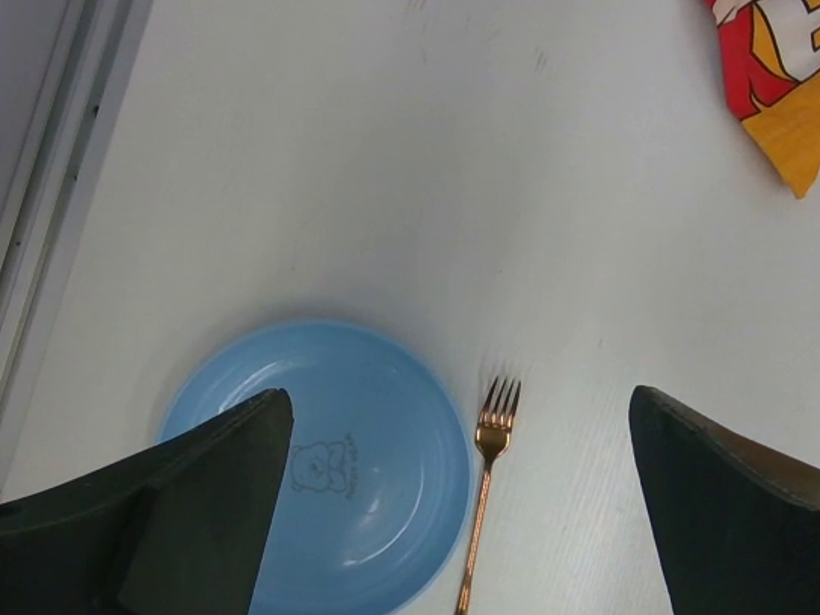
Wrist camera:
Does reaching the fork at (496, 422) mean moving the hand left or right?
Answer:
right
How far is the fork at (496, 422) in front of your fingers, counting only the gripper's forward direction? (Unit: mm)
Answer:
126
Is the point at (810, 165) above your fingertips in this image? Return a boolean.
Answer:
True
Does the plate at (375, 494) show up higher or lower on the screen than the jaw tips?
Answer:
Lower
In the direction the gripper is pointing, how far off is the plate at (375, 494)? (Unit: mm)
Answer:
85
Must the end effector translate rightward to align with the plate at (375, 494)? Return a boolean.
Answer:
False
